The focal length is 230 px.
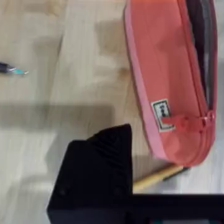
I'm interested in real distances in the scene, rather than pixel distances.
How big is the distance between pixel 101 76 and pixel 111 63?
0.023m

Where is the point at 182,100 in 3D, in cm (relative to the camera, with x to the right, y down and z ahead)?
(7.1, -1.2, 22.5)

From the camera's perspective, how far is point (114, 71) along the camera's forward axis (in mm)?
293

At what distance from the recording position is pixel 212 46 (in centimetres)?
20.9

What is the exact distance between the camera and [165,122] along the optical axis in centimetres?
24.5

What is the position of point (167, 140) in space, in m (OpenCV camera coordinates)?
(0.063, 0.033, 0.253)

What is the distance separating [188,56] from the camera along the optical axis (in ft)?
0.708

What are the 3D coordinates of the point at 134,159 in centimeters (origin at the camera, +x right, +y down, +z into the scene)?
(2.9, 6.0, 28.7)

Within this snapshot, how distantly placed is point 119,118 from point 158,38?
4.22 inches

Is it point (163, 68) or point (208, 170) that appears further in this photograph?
point (208, 170)

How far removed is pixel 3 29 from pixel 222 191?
0.351 m

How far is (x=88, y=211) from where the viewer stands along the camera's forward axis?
11.2 centimetres

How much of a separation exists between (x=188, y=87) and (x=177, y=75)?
0.061ft

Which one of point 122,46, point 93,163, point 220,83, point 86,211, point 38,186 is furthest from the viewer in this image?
point 220,83

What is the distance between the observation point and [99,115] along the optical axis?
0.930 feet

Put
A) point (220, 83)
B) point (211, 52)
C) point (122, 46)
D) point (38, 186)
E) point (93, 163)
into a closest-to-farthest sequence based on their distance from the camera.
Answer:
1. point (93, 163)
2. point (211, 52)
3. point (38, 186)
4. point (122, 46)
5. point (220, 83)

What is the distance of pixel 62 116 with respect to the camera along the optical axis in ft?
0.900

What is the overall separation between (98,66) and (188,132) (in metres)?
0.139

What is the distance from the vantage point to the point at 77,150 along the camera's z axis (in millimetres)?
154

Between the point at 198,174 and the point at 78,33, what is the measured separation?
0.245 metres

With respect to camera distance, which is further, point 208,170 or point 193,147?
point 208,170

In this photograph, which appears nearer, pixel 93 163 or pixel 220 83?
pixel 93 163

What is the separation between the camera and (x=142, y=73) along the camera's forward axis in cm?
26.8
